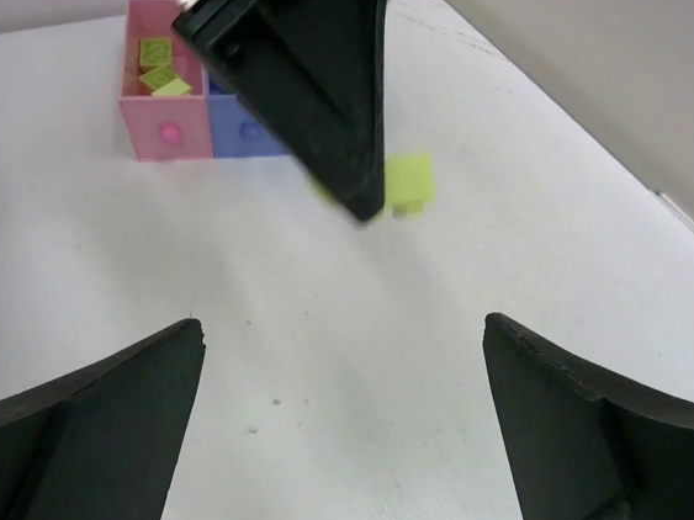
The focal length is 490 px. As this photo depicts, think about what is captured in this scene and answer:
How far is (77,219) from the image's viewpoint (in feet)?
1.432

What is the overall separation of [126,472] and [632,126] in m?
0.647

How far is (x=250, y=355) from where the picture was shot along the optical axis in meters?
0.387

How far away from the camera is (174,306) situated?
0.402 meters

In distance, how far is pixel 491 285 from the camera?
0.453 m

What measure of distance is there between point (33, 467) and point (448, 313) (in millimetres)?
382

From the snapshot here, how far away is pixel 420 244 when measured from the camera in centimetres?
46.9

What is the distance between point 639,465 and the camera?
0.213ft

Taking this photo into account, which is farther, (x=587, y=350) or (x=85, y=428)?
(x=587, y=350)

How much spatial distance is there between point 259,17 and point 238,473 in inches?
11.55

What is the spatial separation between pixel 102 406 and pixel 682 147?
632 millimetres

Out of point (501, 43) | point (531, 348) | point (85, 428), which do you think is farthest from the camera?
point (501, 43)

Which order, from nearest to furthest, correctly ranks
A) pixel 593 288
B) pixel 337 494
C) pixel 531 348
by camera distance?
pixel 531 348 → pixel 337 494 → pixel 593 288

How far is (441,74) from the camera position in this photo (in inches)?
24.76

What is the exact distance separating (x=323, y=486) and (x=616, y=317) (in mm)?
312

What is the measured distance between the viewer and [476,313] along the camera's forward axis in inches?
17.08

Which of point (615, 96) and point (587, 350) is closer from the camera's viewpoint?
point (587, 350)

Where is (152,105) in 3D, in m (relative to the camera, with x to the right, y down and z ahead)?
(-0.171, -0.136, 0.431)

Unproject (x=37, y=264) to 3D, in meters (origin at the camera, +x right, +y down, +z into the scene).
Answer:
(-0.257, 0.004, 0.408)

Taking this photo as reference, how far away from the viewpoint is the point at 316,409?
0.369 meters

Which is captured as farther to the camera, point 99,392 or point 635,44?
point 635,44

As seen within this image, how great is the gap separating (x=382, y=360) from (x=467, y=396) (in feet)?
0.244

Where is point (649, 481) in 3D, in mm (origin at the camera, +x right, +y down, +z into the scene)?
(40, 29, 63)
